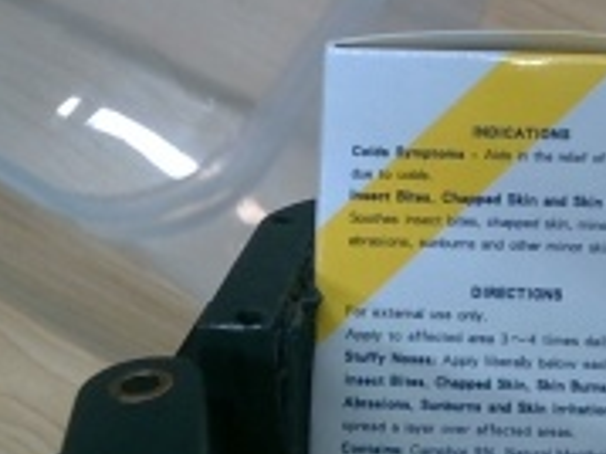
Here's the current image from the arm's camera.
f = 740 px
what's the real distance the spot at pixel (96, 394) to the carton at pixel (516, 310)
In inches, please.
1.7
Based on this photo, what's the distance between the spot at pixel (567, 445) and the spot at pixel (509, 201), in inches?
1.1
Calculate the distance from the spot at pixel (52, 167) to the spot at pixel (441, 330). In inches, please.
9.5
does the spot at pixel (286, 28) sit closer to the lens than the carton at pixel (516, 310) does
no
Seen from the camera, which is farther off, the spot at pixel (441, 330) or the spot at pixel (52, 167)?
spot at pixel (52, 167)
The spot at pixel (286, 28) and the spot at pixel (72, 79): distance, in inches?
3.4
